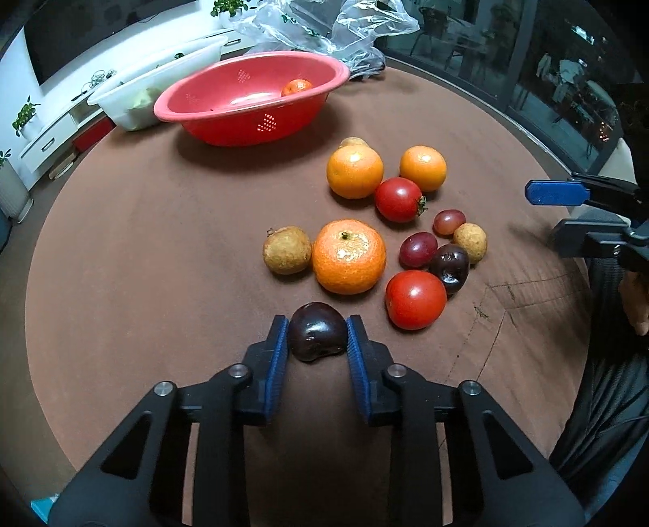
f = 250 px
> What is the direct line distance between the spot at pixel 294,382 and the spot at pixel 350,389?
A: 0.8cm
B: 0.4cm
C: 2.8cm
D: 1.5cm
C
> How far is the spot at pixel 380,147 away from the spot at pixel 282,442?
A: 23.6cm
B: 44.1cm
A
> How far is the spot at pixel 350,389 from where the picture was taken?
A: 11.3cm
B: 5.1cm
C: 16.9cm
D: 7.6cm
A
